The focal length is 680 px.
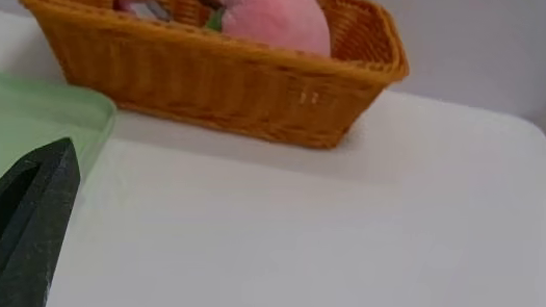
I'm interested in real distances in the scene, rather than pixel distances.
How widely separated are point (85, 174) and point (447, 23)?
15.73 inches

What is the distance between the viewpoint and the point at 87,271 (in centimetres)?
36.9

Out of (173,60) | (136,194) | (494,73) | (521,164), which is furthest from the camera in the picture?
(494,73)

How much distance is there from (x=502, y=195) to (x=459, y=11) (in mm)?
203

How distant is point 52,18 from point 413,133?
0.335m

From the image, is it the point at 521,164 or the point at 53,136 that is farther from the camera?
the point at 521,164

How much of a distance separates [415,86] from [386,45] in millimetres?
155

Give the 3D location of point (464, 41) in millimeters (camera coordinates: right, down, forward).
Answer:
(192, -112, 686)

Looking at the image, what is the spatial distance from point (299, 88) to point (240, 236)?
0.437 feet

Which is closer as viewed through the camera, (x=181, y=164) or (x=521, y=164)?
(x=181, y=164)

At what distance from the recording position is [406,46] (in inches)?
27.20

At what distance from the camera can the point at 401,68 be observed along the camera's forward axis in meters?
0.501

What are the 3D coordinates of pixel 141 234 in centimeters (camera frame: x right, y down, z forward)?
(-8.0, 5.0, 41.1)

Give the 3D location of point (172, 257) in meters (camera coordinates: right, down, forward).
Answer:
(-0.059, 0.062, 0.396)

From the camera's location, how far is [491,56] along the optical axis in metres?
0.695

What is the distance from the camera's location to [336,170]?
542 millimetres

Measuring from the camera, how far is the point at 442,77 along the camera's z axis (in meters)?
0.706

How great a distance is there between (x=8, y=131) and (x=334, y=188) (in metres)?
0.239

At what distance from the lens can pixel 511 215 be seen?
0.536 m

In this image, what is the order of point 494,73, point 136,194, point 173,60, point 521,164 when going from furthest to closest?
point 494,73 > point 521,164 > point 173,60 > point 136,194

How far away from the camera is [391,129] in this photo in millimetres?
637

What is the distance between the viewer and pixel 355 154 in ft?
1.889

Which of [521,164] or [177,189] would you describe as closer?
[177,189]
